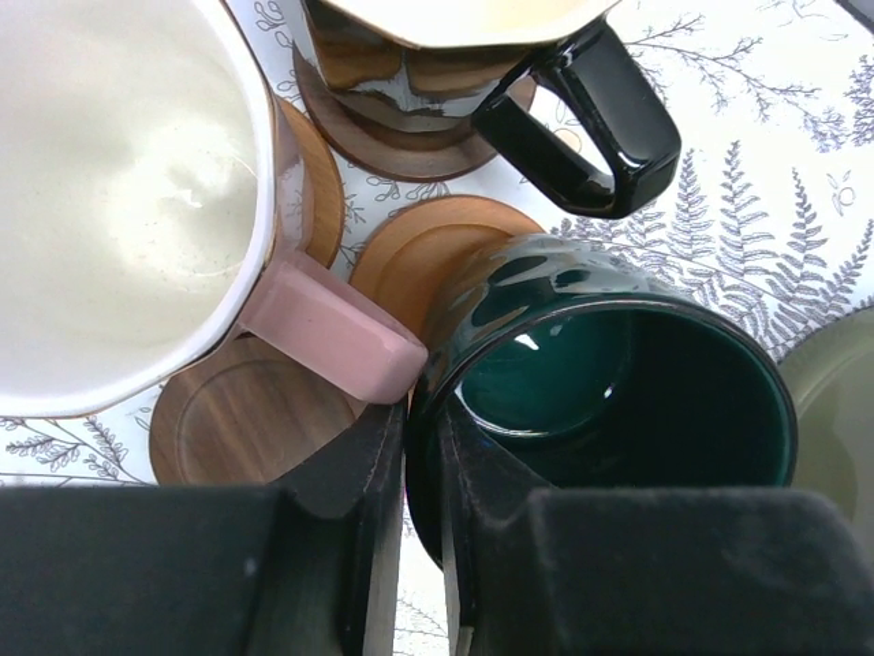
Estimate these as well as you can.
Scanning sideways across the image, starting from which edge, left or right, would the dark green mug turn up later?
left

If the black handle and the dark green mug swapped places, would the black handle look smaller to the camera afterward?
yes

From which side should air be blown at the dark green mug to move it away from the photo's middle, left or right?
left

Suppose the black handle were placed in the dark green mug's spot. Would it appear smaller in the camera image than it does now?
yes

